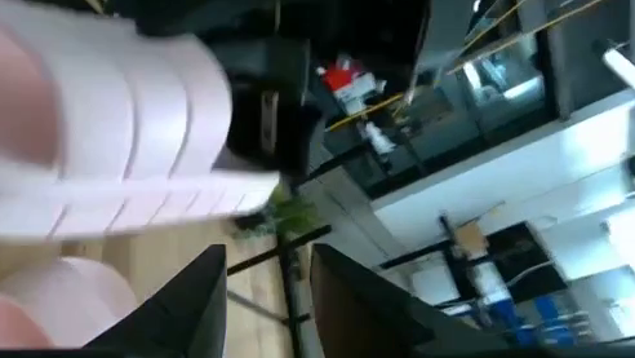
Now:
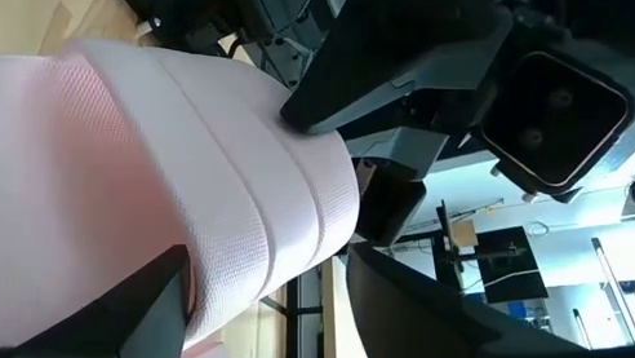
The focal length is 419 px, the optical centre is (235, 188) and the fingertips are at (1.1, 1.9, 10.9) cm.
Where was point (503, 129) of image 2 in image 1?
[364, 36]
